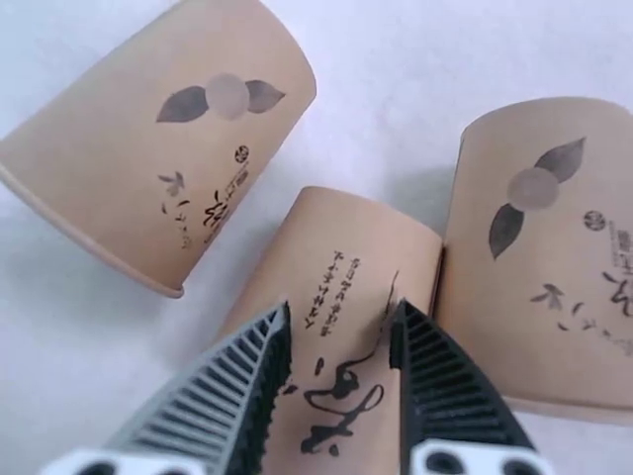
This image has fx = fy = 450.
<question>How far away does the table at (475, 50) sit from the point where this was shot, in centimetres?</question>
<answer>roughly 15.3 cm</answer>
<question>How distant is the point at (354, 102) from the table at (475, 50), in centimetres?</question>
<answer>roughly 4.4 cm</answer>
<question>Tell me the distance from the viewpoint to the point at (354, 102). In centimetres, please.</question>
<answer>roughly 15.6 cm</answer>
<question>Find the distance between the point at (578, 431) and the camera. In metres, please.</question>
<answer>roughly 0.162 m</answer>
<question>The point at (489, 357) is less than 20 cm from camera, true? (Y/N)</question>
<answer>Y</answer>
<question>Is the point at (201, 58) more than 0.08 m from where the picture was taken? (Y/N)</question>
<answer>Y</answer>
